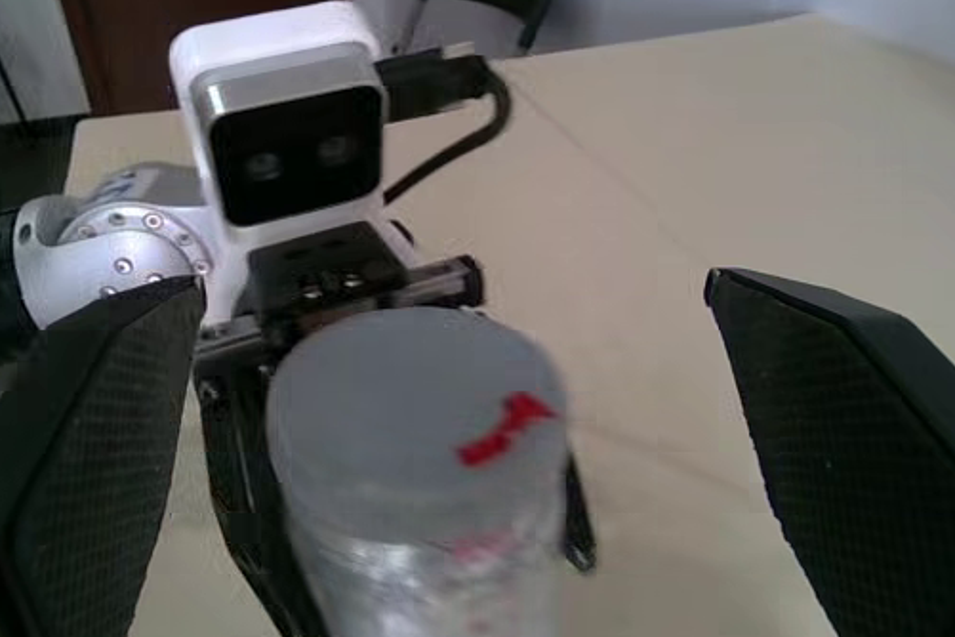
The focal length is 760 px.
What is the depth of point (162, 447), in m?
0.087
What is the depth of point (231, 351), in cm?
17.0
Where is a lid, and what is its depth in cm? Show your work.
Position in the image: (408, 441)
Endpoints: (269, 431), (564, 419)
Size in pixels = sqrt((564 - 269)^2 + (431 - 419)^2) = 295 px
True size: about 4.4 cm
Depth = focal length * true size / size in pixels = 760 * 4.4 / 295 = 11.3 cm
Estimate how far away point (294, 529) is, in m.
0.115
